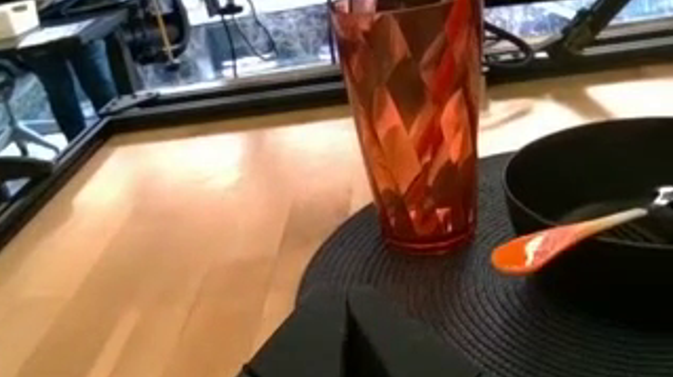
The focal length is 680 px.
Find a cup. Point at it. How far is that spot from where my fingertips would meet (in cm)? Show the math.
Where the fingertips would meet: at (341, 317), depth ~ 11.0 cm
Cup: at (414, 85), depth ~ 40.2 cm
Ahead = object depth - fingertip depth = 40.2 - 11.0 = 29.2 cm
Right of the fingertips ~ 7.0 cm
Down from the fingertips ~ -8.6 cm
Straight-line distance = sqrt(ahead**2 + right**2 + down**2) = sqrt(29.2**2 + 7.0**2 + (-8.6)**2) = 31.2 cm
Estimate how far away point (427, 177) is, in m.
0.434
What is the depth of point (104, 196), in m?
0.664
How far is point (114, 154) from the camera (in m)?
0.772
